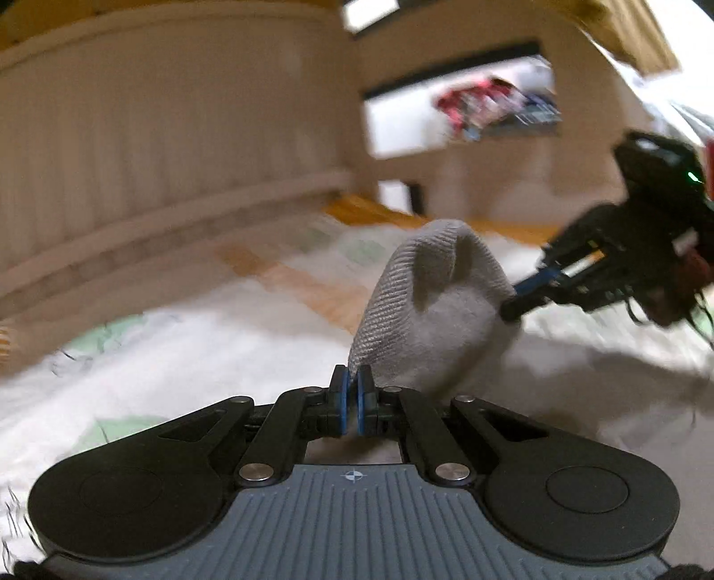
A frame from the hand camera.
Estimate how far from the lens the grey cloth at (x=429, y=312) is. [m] 0.176
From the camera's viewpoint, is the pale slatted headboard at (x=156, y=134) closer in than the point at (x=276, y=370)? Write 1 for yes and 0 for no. 0
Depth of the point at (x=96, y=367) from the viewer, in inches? 18.3
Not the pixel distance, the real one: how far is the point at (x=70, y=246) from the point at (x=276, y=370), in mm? 889
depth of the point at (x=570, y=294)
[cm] 18.6
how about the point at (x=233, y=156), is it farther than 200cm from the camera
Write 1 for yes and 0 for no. 0
